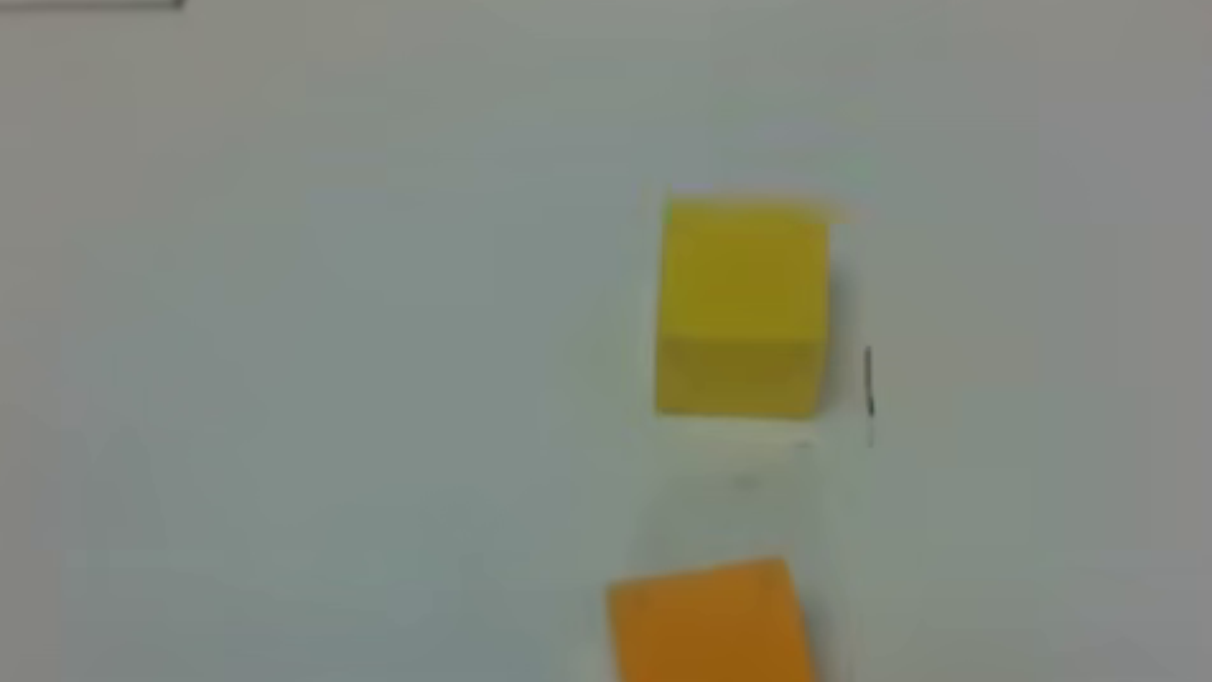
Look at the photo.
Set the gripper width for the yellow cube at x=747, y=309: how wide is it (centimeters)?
4.0 centimeters

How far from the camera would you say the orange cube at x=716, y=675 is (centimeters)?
32.5 centimeters

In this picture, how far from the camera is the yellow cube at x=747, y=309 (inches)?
14.4 inches

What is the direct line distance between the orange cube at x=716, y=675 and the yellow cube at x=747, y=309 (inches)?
3.6 inches

